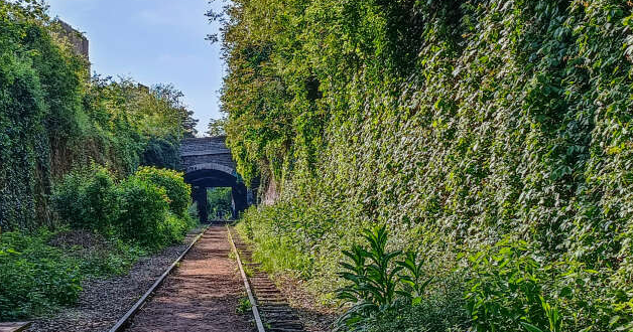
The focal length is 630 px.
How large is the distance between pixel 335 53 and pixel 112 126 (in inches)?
679

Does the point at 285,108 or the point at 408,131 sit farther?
the point at 285,108

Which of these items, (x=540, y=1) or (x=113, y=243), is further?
(x=113, y=243)

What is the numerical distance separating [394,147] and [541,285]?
5.83 m

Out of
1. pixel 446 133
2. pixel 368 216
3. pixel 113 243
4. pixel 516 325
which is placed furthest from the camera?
pixel 113 243

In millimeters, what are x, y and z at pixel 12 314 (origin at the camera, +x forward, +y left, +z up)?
(8748, 4523, -2214)

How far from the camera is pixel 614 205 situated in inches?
210

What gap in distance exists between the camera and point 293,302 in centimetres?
1084

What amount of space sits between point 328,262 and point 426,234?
322 cm

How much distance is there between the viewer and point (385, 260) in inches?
325

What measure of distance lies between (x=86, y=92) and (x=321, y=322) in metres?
19.1

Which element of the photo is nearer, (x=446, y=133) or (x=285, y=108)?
(x=446, y=133)

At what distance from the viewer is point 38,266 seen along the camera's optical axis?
10.8 meters

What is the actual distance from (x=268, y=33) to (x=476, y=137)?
42.4 ft

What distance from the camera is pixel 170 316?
31.0ft

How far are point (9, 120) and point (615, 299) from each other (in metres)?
14.6

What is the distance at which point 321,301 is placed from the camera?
10.4m

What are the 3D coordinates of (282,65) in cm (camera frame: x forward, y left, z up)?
(1912, 106, 298)

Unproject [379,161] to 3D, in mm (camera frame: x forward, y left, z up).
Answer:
(12016, -1122, 69)

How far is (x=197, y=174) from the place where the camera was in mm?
56925

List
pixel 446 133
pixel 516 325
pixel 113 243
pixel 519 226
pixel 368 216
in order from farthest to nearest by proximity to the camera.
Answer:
pixel 113 243 > pixel 368 216 > pixel 446 133 > pixel 519 226 > pixel 516 325

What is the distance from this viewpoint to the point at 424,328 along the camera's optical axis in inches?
266

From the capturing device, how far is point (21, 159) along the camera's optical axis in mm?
16488
